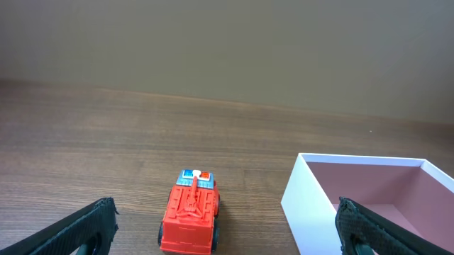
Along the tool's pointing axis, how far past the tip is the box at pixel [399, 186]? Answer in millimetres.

188

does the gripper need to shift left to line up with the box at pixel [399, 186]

nope

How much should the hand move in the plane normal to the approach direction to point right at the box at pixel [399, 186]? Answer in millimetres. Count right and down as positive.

249, 149

